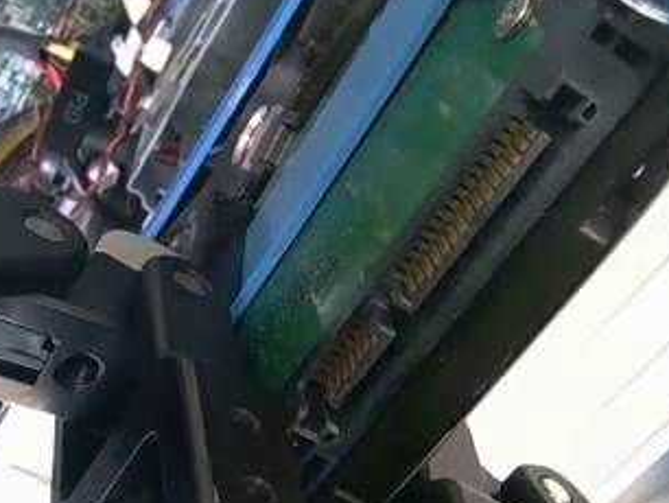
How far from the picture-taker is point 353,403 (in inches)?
4.21

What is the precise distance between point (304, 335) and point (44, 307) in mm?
33

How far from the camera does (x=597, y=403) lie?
0.498 metres

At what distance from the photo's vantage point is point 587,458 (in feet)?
1.698

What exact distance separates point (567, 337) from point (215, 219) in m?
0.357

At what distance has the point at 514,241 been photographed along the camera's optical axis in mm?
97

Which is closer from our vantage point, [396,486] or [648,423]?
[396,486]

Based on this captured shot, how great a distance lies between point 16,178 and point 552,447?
0.341 meters

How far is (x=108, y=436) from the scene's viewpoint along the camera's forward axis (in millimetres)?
110

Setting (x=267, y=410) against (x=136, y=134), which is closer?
(x=267, y=410)

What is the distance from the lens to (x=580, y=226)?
0.095 meters

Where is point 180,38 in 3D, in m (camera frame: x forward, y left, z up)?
(0.298, 0.053, 0.073)

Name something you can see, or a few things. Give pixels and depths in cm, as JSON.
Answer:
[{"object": "disk", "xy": [412, 211], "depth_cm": 10.3}]

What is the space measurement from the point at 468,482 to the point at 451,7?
0.203 ft

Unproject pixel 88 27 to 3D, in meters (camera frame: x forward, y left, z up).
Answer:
(0.351, 0.101, 0.092)

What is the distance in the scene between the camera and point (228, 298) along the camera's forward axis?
12.9 cm

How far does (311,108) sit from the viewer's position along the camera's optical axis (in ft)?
0.480

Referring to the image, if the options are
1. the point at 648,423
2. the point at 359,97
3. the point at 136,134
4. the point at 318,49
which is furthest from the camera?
the point at 648,423
